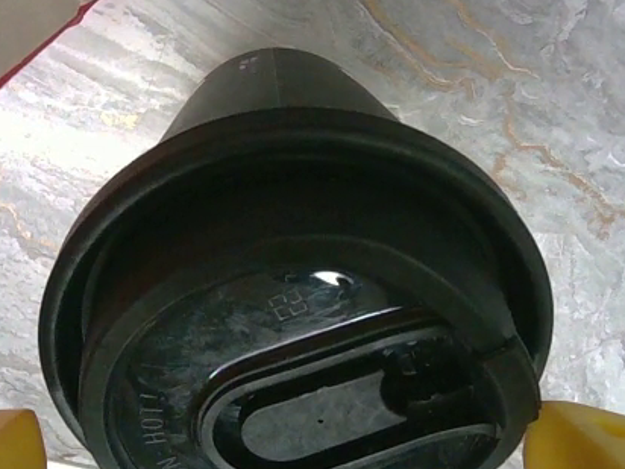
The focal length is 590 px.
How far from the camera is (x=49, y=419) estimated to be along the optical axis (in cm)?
25.6

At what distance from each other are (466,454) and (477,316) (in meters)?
0.032

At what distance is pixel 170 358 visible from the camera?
86 millimetres

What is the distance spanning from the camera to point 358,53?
0.616 feet

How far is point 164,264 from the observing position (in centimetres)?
8.0

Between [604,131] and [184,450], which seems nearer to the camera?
[184,450]

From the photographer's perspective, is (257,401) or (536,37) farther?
(536,37)

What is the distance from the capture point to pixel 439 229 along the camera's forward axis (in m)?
0.088

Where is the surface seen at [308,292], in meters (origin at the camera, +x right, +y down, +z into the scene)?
(-0.001, 0.008, 0.081)

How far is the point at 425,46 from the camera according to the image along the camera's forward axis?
18.8 centimetres

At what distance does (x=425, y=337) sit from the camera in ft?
0.280

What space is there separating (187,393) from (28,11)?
0.065 meters

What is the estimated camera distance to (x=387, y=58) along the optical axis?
0.189 meters

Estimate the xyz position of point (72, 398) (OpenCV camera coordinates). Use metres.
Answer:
(-0.041, 0.028, 0.100)

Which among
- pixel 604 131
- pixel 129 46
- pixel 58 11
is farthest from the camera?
pixel 604 131

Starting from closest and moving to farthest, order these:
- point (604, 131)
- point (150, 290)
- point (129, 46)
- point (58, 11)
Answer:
1. point (150, 290)
2. point (58, 11)
3. point (129, 46)
4. point (604, 131)

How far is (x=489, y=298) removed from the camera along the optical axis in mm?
86

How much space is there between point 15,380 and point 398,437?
203mm

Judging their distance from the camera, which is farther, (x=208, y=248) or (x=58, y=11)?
(x=58, y=11)

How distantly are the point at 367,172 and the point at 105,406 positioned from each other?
5.3 centimetres

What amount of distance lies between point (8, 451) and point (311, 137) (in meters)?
0.062

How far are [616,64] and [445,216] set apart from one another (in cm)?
14.3

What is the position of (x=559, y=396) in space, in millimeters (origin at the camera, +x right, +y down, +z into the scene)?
(111, 73, 276)
